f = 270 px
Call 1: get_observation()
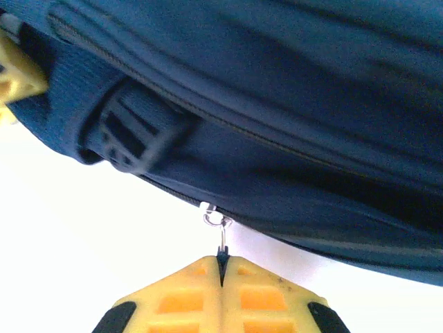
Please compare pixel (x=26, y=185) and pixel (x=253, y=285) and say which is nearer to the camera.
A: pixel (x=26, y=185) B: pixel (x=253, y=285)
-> B
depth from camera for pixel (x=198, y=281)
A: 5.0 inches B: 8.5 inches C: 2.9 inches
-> C
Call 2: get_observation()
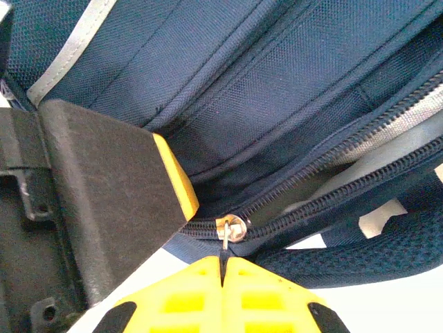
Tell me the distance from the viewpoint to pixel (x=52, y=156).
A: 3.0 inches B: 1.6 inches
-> A
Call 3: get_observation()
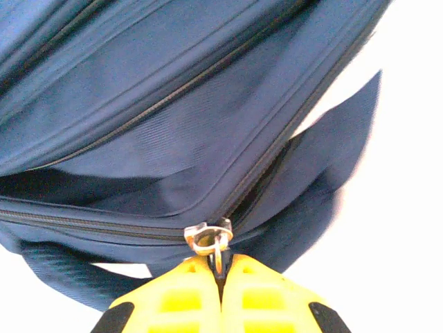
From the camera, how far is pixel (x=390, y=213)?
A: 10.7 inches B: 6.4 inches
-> B
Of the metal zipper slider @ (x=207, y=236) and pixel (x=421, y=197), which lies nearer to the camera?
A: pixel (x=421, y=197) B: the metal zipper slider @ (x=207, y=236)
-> B
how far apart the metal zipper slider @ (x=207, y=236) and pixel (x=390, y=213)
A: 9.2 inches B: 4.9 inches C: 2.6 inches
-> B
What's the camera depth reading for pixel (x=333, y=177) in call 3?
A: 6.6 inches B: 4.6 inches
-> A
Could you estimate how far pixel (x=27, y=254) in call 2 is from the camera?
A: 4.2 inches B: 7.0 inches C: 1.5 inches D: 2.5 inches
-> D
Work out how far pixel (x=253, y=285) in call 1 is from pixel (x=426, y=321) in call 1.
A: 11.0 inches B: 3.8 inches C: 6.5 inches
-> B
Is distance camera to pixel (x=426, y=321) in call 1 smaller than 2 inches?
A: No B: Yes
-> A
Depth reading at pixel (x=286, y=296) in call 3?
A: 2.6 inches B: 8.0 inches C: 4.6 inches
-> A
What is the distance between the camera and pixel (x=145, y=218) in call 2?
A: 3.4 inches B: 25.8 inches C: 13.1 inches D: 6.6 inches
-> A
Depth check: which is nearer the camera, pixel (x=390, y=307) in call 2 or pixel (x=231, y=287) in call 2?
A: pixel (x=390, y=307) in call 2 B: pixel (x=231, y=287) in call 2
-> B
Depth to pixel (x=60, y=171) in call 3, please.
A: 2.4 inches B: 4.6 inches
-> B
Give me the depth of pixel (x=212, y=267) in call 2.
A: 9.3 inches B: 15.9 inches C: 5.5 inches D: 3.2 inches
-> D
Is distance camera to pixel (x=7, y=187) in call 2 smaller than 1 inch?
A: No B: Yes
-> A
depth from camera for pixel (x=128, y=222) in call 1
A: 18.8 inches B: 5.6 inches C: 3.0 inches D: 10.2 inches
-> B
